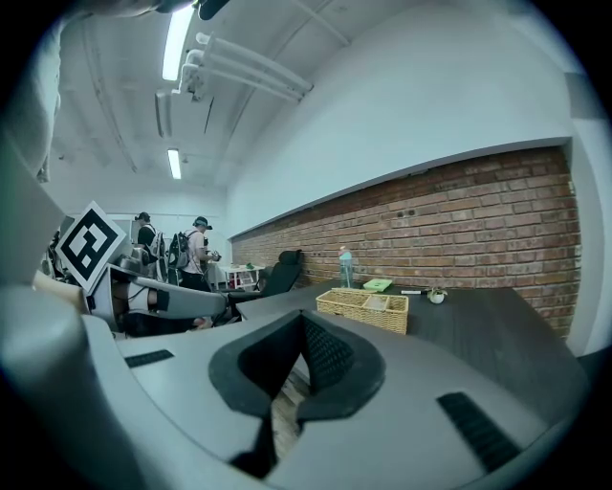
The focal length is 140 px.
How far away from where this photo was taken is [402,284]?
79.4cm

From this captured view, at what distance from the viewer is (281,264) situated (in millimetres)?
1624

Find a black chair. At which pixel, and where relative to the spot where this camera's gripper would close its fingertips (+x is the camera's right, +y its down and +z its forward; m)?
(284, 272), offset (-0.208, 0.277, 1.373)

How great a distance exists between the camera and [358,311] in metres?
0.409

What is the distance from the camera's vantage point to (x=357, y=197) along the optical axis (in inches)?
41.36

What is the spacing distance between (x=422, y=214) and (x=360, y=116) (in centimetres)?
81.5

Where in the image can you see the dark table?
[489,335]

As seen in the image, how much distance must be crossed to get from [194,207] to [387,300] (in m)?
5.060

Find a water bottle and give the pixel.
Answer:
(345, 266)

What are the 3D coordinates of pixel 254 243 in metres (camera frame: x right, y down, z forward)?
(-0.969, 0.054, 2.701)

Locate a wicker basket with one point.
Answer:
(369, 307)

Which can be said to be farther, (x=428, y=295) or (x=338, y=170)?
(x=338, y=170)

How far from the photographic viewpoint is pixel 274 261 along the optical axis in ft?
6.742

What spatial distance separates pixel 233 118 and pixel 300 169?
71.64 inches

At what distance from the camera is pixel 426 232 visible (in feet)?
2.259

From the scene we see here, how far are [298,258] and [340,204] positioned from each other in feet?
2.228

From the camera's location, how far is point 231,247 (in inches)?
170.09

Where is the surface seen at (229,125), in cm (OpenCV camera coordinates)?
(-132.2, -202.8, 197.7)

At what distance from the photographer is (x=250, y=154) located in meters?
2.625

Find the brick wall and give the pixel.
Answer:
[458, 211]

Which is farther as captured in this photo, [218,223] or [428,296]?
[218,223]

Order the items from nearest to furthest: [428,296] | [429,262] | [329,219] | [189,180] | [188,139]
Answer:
[428,296] < [429,262] < [329,219] < [188,139] < [189,180]
